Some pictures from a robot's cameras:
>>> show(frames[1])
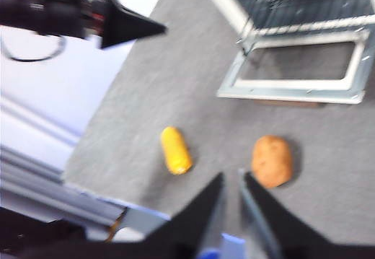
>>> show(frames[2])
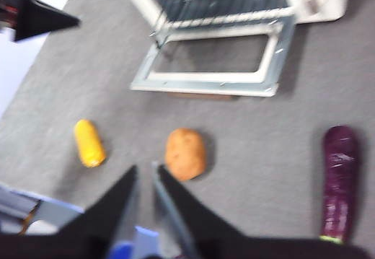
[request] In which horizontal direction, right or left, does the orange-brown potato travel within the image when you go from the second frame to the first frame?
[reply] right
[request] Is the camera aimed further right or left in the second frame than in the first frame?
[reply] right
